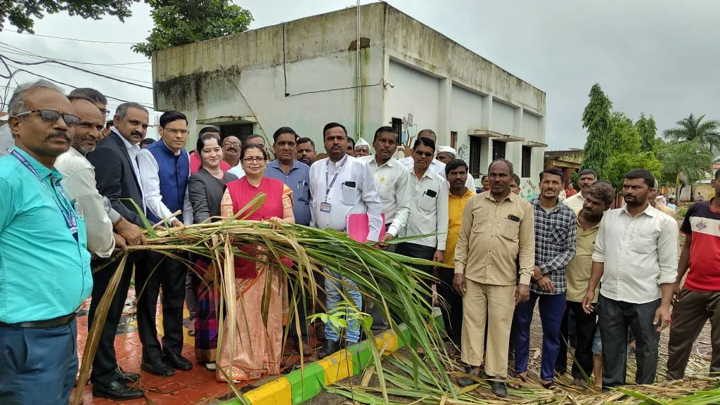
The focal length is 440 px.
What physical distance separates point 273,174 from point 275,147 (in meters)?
0.24

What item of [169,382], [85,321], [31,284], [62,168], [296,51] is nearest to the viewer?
[31,284]

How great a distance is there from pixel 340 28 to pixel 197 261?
8355 millimetres

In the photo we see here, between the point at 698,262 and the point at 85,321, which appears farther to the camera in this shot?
the point at 85,321

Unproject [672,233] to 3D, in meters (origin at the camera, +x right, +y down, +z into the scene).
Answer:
(2.25, 0.23, 3.20)

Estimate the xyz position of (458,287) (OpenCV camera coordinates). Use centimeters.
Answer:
(80, 70, 364)

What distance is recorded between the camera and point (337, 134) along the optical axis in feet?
12.5

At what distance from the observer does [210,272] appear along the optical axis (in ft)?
9.14

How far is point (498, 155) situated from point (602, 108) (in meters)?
8.00

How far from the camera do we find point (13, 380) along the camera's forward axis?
1.70 metres

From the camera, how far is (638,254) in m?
3.27

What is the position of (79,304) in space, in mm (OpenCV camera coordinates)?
(-1209, 437, 1914)

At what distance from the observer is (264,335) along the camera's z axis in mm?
3281

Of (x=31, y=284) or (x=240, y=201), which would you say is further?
(x=240, y=201)

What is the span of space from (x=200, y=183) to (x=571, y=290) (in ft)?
10.3

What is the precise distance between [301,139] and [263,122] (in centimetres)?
709

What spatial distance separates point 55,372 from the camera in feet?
5.95

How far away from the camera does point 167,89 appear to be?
44.3 ft

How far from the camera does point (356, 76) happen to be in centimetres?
1007

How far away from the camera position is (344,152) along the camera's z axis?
152 inches

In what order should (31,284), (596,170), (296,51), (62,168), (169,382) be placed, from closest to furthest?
(31,284) < (62,168) < (169,382) < (296,51) < (596,170)

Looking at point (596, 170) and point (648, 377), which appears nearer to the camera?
point (648, 377)

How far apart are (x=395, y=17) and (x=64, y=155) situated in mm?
8944
